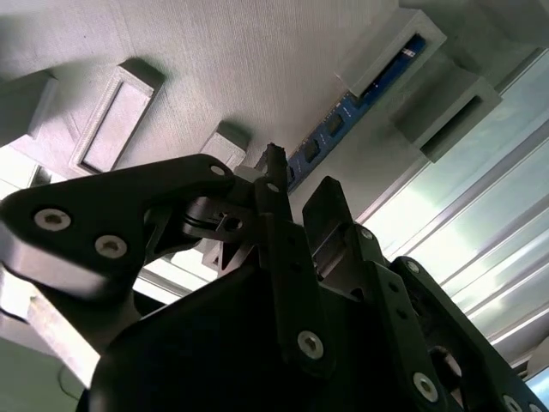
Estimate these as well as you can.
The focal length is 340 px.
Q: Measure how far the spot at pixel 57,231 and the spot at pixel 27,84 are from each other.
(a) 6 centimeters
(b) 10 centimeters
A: b
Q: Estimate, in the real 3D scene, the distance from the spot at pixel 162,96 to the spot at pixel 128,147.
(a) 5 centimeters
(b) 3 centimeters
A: b
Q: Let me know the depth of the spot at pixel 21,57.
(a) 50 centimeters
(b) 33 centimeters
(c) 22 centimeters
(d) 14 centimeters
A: d
